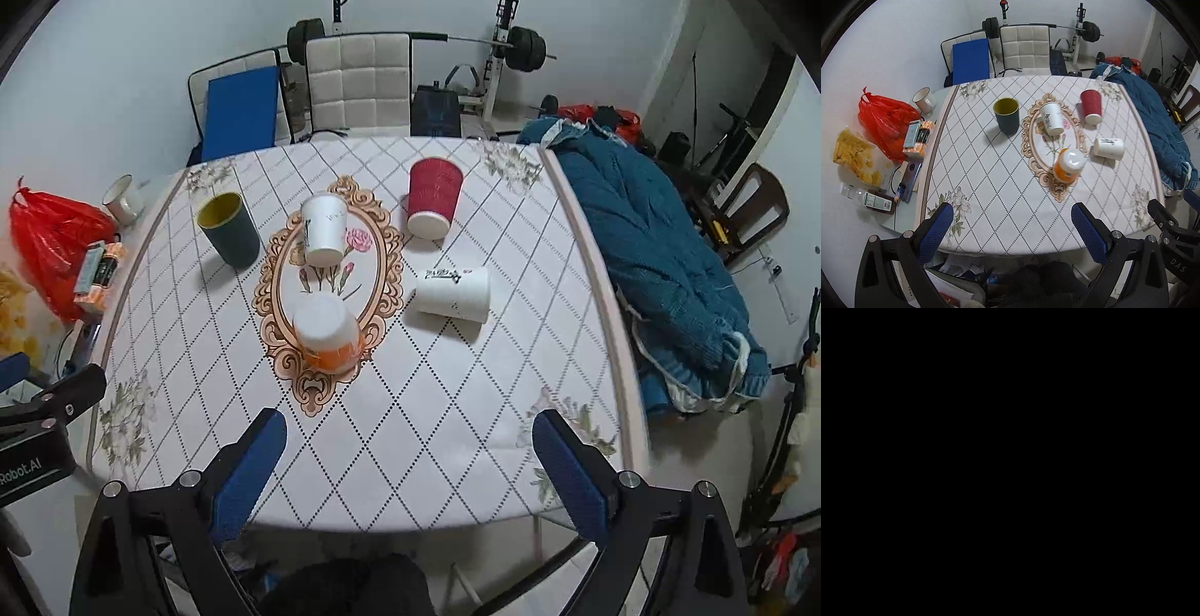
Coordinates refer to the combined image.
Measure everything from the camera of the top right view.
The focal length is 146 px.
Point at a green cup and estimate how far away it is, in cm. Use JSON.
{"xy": [1006, 115], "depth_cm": 37.8}
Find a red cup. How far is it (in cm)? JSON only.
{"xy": [1092, 106], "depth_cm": 41.9}
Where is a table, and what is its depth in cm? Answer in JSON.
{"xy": [986, 189], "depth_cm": 40.9}
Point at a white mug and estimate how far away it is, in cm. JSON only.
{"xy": [924, 99], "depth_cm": 50.1}
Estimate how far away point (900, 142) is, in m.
0.445
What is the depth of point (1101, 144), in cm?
37.0
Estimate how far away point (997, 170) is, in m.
0.429
